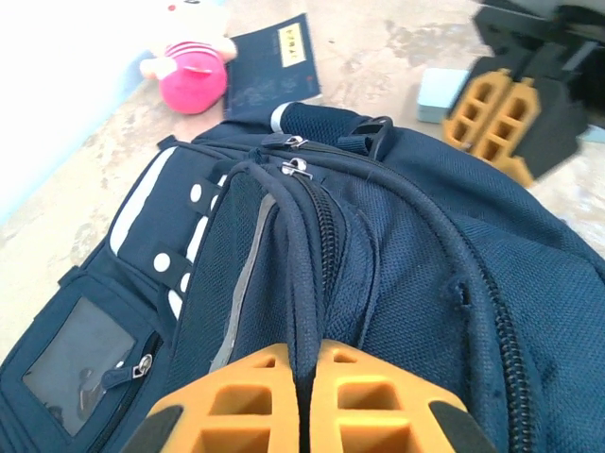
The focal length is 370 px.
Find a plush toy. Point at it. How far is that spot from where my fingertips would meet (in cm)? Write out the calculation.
Where the fingertips would meet: at (306, 363), depth ~ 9.3 cm
Plush toy: at (192, 49), depth ~ 46.4 cm
Forward = object depth - fingertip depth = 46.4 - 9.3 = 37.1 cm
Right of the fingertips ~ -13.7 cm
Down from the fingertips ~ -25.8 cm
Total distance = sqrt(forward**2 + right**2 + down**2) = sqrt(37.1**2 + (-13.7)**2 + (-25.8)**2) = 47.2 cm
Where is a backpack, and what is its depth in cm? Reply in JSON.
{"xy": [410, 269], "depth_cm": 11.6}
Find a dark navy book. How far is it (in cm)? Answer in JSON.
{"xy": [271, 73], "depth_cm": 51.1}
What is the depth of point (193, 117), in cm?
50.8
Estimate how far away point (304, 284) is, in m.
0.09
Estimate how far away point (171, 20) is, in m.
0.48
